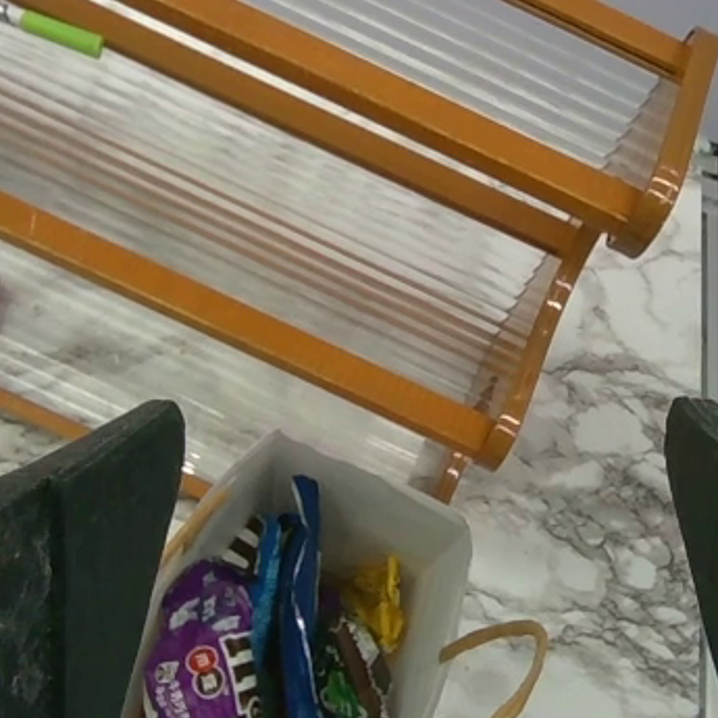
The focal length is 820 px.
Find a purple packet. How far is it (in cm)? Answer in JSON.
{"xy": [200, 687], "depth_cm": 29.8}
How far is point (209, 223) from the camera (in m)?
0.573
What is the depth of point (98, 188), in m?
0.563
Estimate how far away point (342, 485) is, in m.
0.332
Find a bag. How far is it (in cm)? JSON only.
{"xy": [377, 517], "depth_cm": 35.1}
